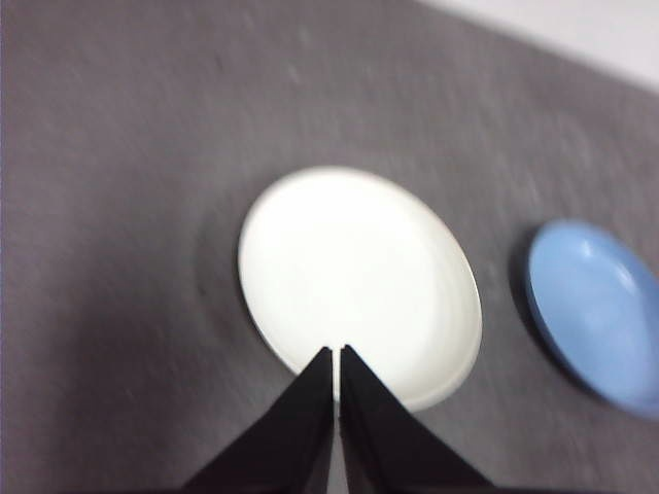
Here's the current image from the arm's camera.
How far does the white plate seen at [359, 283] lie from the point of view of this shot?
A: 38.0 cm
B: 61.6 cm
A
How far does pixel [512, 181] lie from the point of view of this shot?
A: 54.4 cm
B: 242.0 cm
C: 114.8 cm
A
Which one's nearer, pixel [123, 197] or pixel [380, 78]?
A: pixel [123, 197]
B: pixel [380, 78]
A
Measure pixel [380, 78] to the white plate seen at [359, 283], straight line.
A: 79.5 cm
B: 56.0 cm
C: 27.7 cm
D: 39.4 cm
C
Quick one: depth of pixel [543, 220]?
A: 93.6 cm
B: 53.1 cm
B
